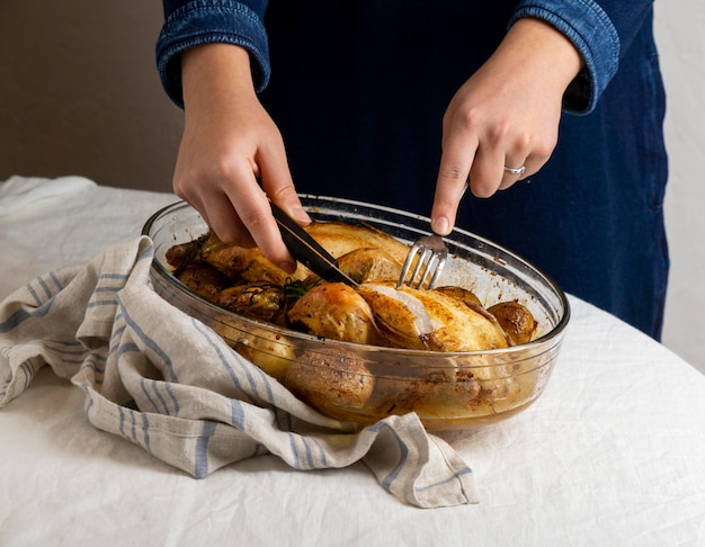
the oval glass baking dish at <386, 367> longest dimension = 31.7 centimetres
distance from the roasted chicken piece at <429, 320> to the oval glass baking dish at <386, 367> = 5.9 centimetres
depth reading for the roasted chicken piece at <429, 320> = 104.1 centimetres
